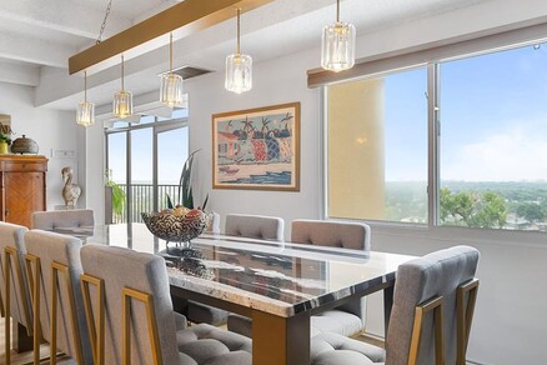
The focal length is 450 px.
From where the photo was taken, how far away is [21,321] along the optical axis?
7.34ft

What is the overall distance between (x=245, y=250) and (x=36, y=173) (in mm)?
4503

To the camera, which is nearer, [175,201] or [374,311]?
[374,311]

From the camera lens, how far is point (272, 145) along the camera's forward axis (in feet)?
13.1

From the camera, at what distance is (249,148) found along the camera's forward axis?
419cm

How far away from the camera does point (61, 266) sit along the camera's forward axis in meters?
1.76

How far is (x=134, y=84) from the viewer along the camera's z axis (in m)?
4.88

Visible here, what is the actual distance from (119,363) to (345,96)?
273cm

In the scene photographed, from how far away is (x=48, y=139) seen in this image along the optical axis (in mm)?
6327

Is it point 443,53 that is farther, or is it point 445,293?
point 443,53

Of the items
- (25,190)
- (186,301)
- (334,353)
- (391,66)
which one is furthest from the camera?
(25,190)

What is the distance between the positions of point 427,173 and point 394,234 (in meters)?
0.49

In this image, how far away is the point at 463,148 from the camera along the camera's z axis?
3.04m

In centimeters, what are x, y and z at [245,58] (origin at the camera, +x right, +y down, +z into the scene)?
(-14, -60, 215)

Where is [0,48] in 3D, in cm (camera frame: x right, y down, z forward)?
(-286, -141, 447)

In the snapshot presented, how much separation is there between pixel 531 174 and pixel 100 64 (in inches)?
108

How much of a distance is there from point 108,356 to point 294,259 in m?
0.87

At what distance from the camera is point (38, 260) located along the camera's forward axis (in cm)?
194

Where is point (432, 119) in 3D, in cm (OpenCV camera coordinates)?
(108, -43, 313)

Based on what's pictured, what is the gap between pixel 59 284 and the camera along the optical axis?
1.82 metres

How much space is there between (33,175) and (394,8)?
15.9 feet

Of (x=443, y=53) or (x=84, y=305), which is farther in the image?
(x=443, y=53)

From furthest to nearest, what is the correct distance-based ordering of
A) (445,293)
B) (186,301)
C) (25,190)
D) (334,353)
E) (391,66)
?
(25,190) → (391,66) → (186,301) → (334,353) → (445,293)
